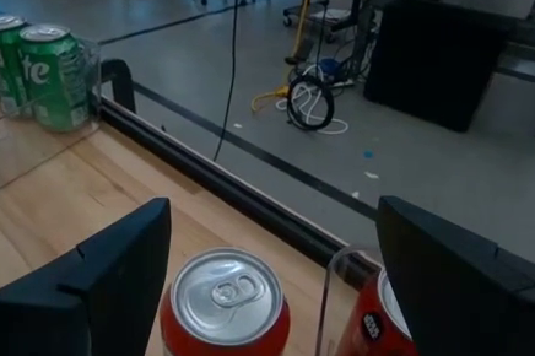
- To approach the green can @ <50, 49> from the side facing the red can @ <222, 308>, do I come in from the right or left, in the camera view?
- right
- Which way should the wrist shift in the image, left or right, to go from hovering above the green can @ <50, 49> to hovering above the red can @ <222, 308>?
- right
